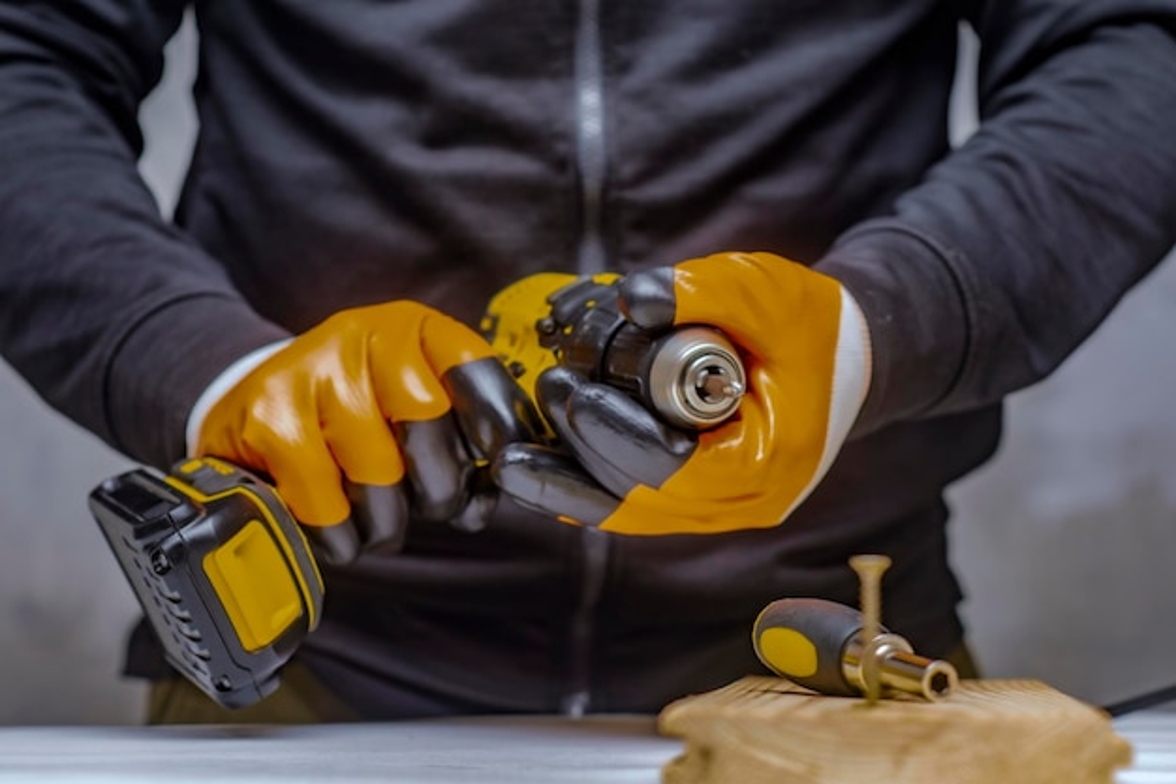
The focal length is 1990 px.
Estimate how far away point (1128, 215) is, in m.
0.879
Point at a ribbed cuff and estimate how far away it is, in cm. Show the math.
Location: (904, 316)
Endpoints: (889, 220), (921, 414)
Apparent size = sqrt((921 - 889)^2 + (414 - 220)^2) = 197 px
Physical size ≈ 8.1 cm
Depth = focal length * physical size / apparent size = 1990 * 8.1 / 197 = 81.8 cm
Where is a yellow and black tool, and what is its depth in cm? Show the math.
Location: (265, 557)
Endpoints: (141, 602), (716, 331)
Apparent size = sqrt((716 - 141)^2 + (602 - 331)^2) = 636 px
Physical size ≈ 23.4 cm
Depth = focal length * physical size / apparent size = 1990 * 23.4 / 636 = 73.2 cm
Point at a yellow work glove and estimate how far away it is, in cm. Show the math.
Location: (724, 457)
Endpoints: (540, 510), (859, 314)
Apparent size = sqrt((859 - 540)^2 + (510 - 314)^2) = 374 px
Physical size ≈ 13.9 cm
Depth = focal length * physical size / apparent size = 1990 * 13.9 / 374 = 74.0 cm
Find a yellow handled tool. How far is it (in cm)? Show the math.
Location: (842, 653)
Endpoints: (756, 627), (955, 685)
Apparent size = sqrt((955 - 756)^2 + (685 - 627)^2) = 207 px
Physical size ≈ 6.9 cm
Depth = focal length * physical size / apparent size = 1990 * 6.9 / 207 = 66.3 cm
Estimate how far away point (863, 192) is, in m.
0.951
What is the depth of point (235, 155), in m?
0.974
